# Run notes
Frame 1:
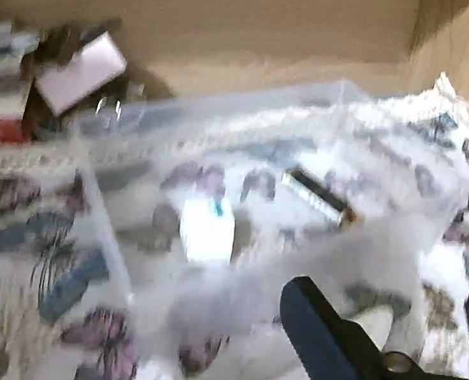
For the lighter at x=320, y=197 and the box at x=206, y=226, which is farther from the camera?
lighter

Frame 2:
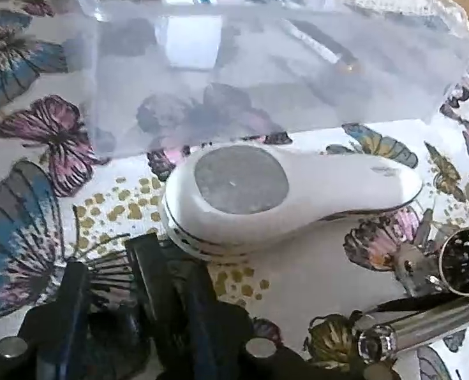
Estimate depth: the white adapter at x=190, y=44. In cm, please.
12.8

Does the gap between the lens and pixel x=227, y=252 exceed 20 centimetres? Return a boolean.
False

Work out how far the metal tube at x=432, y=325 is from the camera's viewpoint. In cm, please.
14.9

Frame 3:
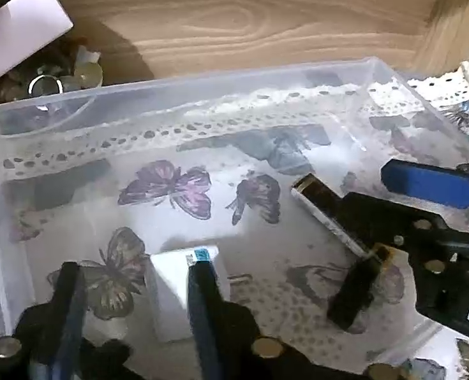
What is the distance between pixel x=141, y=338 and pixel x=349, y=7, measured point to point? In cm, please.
35.8

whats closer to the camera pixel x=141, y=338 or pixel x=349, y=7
pixel x=141, y=338

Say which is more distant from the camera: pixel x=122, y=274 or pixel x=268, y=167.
pixel x=268, y=167

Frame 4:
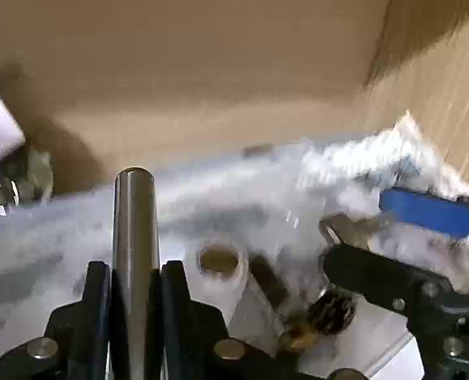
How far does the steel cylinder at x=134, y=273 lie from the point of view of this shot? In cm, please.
11.4

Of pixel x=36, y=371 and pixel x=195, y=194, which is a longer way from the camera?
pixel x=195, y=194

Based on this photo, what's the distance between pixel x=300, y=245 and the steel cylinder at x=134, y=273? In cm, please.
22.5

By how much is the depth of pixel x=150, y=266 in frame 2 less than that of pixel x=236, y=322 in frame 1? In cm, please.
11.3

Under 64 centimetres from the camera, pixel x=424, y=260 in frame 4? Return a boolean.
True

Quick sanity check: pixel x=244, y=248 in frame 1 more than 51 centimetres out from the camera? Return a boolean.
False

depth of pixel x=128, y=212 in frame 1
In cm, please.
29.2

